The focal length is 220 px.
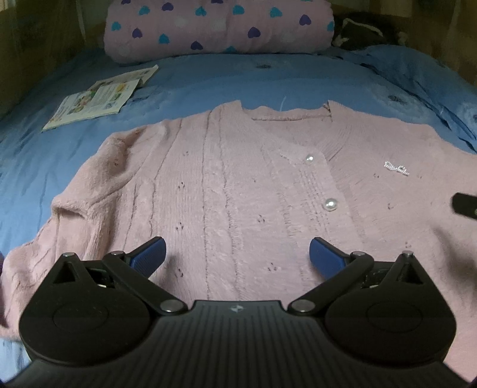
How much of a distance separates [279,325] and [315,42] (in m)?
0.89

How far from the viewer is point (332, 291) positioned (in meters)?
0.07

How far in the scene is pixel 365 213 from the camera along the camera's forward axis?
0.657ft

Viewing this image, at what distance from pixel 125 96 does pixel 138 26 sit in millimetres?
411

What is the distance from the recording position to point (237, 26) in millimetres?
612

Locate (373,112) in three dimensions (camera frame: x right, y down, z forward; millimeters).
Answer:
(266, -147, 361)

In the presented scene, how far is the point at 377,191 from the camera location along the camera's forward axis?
21.9 cm

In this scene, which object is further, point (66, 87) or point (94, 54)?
point (94, 54)

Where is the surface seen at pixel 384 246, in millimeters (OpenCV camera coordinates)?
(136, 54, 169)

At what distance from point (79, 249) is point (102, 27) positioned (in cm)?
155.6

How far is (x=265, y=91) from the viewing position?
1.379ft

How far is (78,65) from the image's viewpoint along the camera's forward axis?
92.6 centimetres

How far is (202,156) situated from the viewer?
0.878 feet

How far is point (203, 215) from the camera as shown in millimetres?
207

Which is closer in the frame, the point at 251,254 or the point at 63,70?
the point at 251,254

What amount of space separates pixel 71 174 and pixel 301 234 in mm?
317
